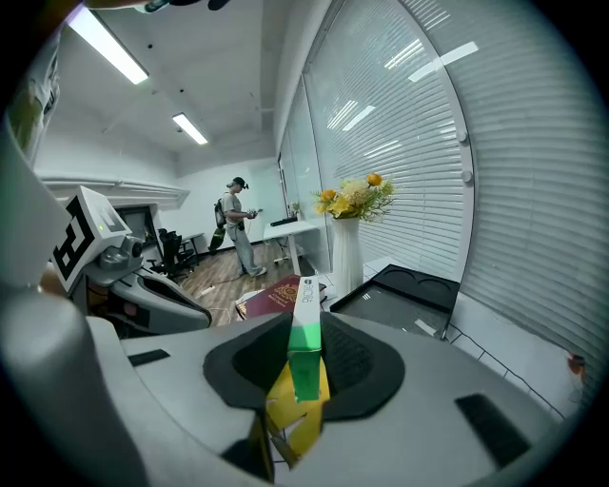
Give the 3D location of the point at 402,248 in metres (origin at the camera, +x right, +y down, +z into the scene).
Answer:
(0.403, 0.023, 0.546)

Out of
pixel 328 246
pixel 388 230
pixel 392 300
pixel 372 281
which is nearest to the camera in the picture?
pixel 392 300

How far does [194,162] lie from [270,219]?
2980mm

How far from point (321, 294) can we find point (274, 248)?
11.408ft

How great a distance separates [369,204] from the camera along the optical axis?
0.318m

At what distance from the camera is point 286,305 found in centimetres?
34.7

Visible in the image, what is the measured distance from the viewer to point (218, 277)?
2.481 m

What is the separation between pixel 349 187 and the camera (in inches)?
12.66

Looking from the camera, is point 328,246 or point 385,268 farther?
point 328,246

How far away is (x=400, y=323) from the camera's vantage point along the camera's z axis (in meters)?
0.221

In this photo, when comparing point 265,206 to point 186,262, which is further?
point 265,206

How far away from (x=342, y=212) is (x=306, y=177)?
4.813 ft

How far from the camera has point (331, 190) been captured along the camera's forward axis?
14.57 inches

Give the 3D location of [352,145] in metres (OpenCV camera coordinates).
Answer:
(0.254, -0.550, 0.694)

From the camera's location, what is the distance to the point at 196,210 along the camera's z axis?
3628 millimetres

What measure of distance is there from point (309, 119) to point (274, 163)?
317.8 cm

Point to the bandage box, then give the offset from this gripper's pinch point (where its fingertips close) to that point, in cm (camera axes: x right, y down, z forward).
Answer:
(304, 332), offset (0.5, 1.5, -0.7)

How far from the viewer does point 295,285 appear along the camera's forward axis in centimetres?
43.6
